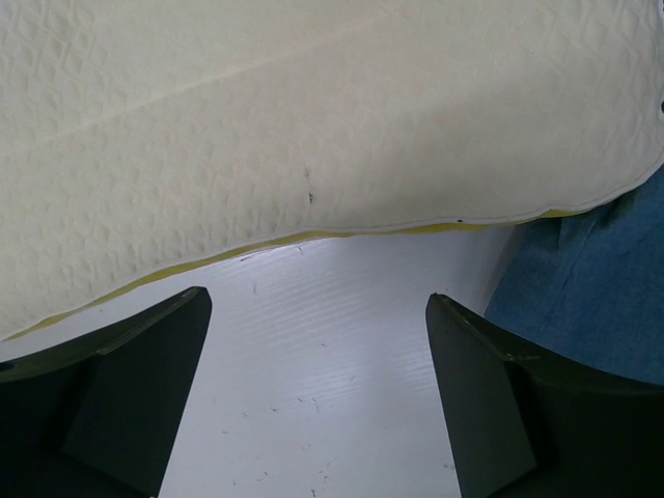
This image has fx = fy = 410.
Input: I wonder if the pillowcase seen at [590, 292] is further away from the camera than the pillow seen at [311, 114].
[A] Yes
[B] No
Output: [A] Yes
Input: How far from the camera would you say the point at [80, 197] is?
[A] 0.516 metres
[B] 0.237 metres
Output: [B] 0.237 metres
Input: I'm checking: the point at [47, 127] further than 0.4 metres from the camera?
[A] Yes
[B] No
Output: [B] No
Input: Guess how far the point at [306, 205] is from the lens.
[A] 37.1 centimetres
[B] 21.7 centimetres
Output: [B] 21.7 centimetres
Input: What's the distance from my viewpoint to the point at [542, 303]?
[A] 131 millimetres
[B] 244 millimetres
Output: [B] 244 millimetres
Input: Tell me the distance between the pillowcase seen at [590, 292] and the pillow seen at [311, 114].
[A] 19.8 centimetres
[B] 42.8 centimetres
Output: [A] 19.8 centimetres
